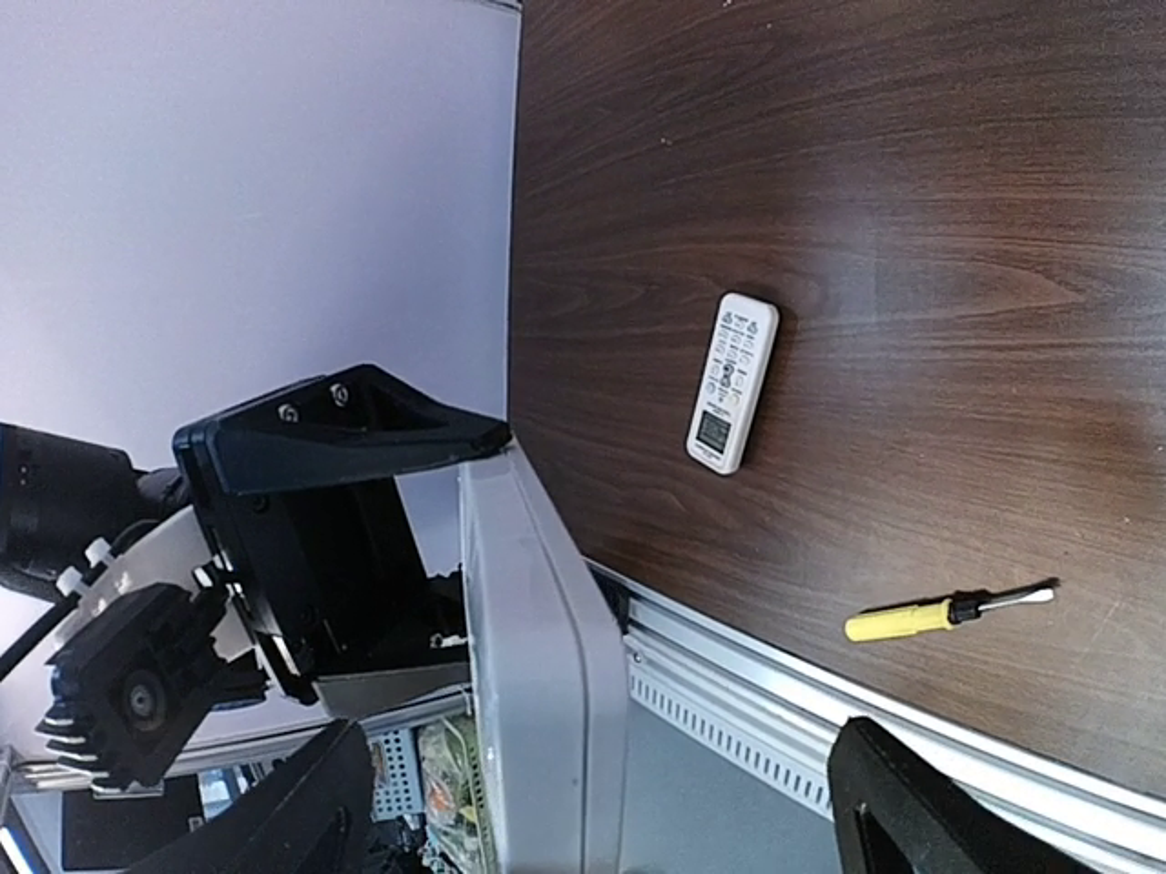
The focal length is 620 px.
[INFO] distance from camera to the white remote: 440 mm
[INFO] camera range to the yellow-handled screwdriver: 322 mm
